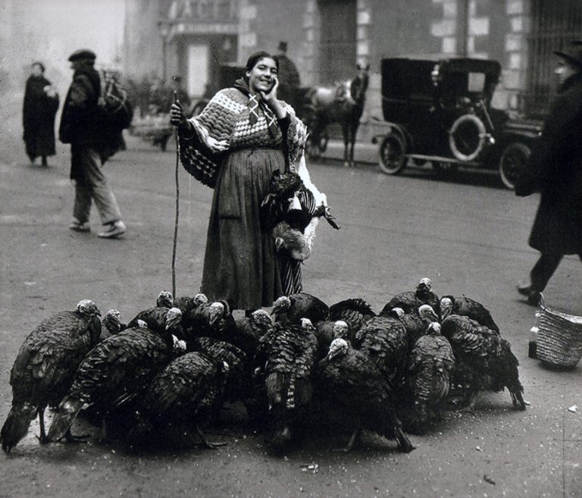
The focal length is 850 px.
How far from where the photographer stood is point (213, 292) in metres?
5.58

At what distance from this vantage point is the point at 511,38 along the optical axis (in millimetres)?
18891

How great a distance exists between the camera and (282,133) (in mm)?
5457

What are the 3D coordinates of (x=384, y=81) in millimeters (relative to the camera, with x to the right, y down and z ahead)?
(1872, -3350, 16938)

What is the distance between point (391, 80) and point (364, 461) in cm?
1349

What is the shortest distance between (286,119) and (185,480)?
2481 mm

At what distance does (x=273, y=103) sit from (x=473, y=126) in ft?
33.8

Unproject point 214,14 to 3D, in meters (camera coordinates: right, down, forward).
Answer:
(-2.78, -8.45, 30.56)

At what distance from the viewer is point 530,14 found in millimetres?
18703

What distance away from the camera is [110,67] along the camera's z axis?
42.3ft

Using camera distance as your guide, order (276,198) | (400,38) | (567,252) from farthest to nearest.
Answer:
(400,38)
(567,252)
(276,198)

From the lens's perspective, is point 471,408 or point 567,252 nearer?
point 471,408

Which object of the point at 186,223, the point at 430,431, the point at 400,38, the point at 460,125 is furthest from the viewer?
the point at 400,38

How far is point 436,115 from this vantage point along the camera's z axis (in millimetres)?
15805

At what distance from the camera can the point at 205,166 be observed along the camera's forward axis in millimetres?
5559

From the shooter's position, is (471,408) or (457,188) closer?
(471,408)

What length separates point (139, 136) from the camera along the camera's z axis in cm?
2303

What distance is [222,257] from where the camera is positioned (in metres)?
5.51

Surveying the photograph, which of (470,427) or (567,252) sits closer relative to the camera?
(470,427)

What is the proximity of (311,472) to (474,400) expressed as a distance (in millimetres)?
1285

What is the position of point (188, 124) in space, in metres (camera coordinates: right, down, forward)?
(-0.63, -0.76, 5.17)

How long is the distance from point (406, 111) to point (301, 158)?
1123cm

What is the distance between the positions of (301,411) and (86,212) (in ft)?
22.4
